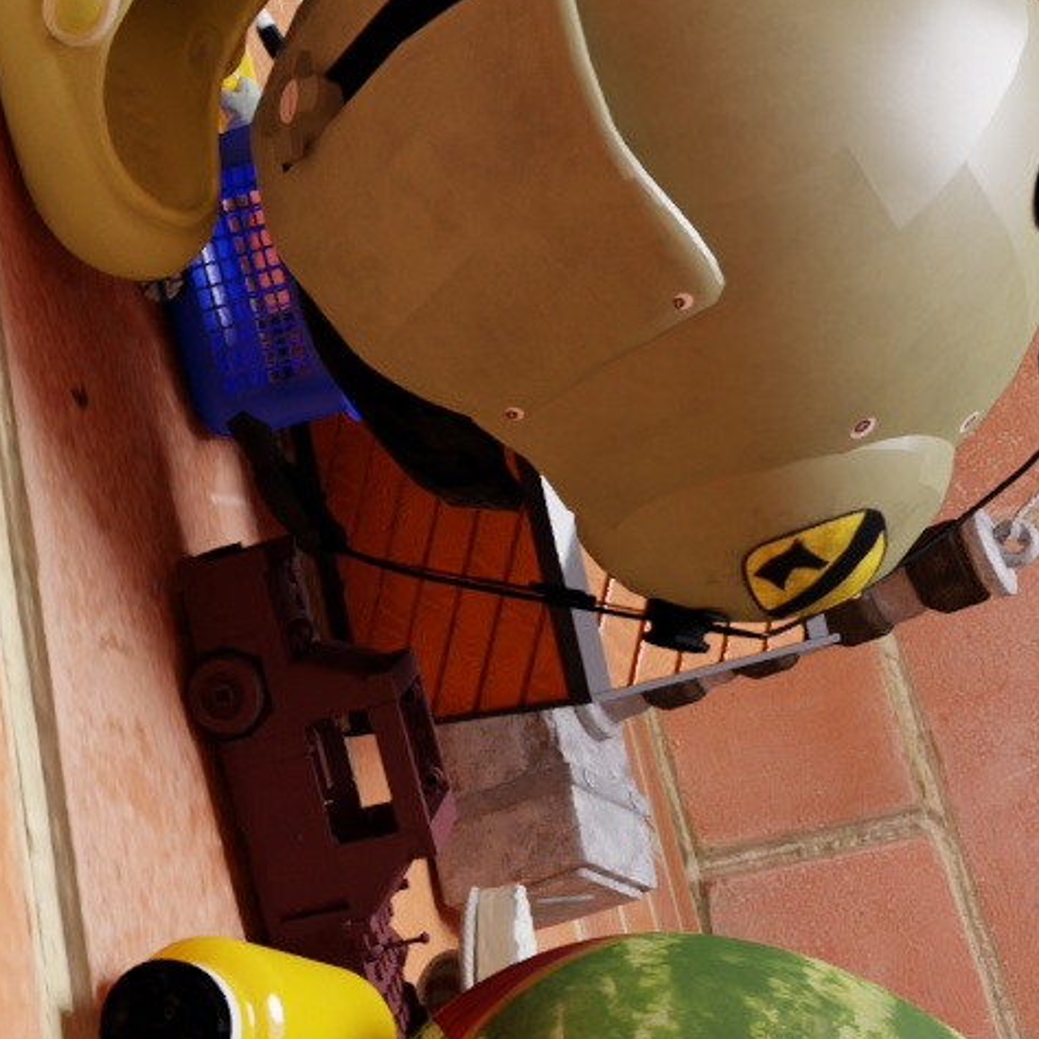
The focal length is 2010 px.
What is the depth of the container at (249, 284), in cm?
73.3
